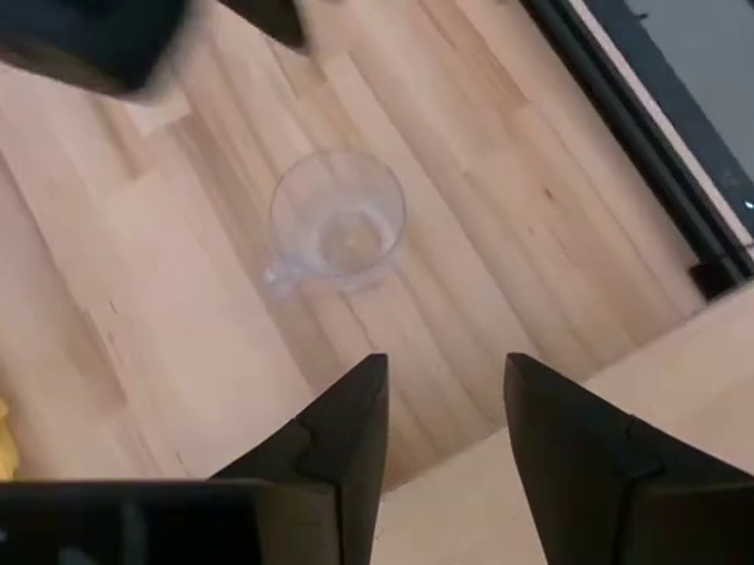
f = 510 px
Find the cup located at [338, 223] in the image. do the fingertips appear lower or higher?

In the image, the fingertips appear lower than the cup located at [338, 223].

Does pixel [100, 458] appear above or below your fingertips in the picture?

In the picture, pixel [100, 458] is below the fingertips.

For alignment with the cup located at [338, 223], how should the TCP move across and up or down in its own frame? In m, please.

Move the gripper 0.059 meters left and 0.029 meters down.

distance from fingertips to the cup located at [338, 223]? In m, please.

0.261 meters, roughly.

